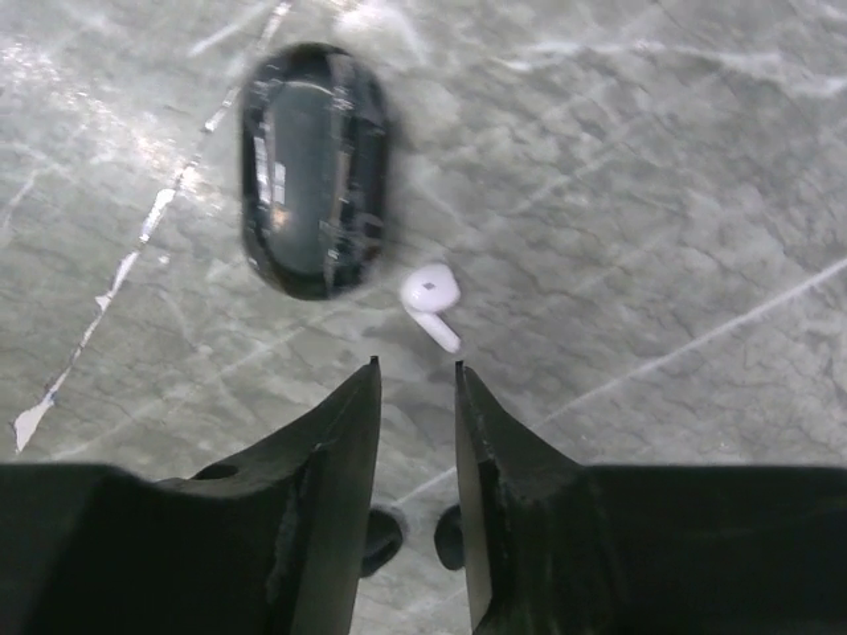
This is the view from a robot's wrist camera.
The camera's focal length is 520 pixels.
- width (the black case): 38 mm
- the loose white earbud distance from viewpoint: 168 mm
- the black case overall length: 65 mm
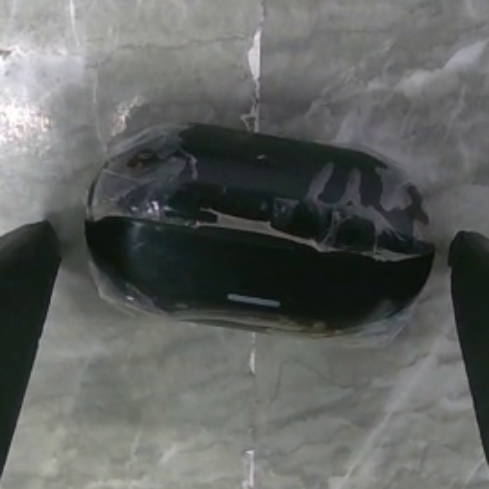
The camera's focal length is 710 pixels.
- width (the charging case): 36 mm
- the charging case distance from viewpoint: 128 mm
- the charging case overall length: 65 mm
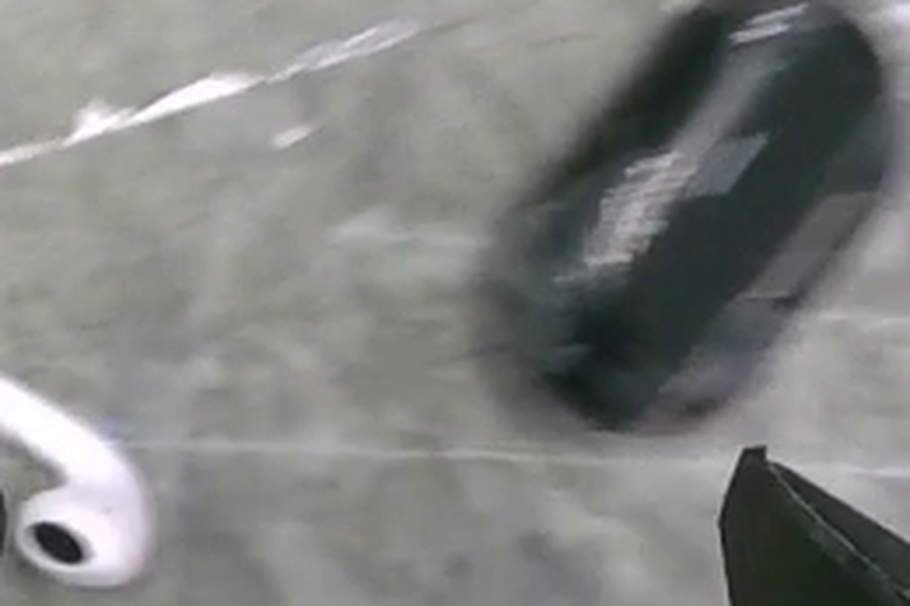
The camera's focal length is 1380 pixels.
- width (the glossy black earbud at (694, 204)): 37 mm
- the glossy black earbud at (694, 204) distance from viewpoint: 171 mm
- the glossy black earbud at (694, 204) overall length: 64 mm
